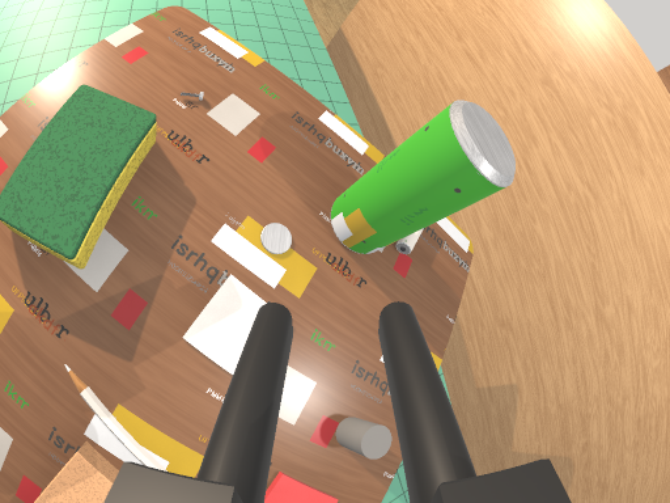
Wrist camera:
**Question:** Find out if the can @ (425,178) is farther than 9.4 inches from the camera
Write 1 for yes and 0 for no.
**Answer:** 0

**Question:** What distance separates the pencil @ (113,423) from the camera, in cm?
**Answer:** about 12.9 centimeters

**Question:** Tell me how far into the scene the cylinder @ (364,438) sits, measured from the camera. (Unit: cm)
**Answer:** about 17.2 centimeters

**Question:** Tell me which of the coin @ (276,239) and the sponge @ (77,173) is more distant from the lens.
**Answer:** the coin

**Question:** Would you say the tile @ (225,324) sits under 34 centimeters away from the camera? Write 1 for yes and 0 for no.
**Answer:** 1

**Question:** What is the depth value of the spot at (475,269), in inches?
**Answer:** about 23.8 inches

